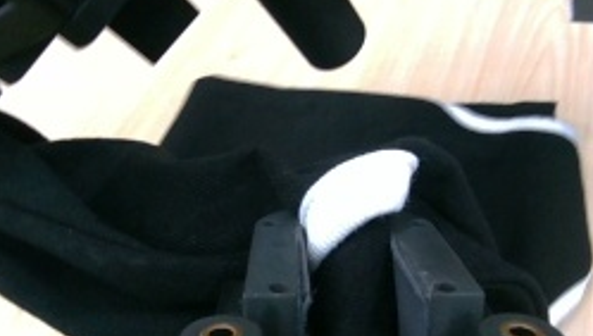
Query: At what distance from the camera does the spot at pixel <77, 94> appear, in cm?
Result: Approximately 34.6 cm.
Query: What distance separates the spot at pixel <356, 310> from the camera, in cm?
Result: Approximately 9.0 cm.
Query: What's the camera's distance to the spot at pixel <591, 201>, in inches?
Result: Approximately 10.0 in.
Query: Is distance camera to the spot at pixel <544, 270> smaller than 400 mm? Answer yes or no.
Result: Yes.
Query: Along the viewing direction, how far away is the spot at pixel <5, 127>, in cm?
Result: Approximately 12.7 cm.
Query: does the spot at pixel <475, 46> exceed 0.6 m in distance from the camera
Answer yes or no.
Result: No.
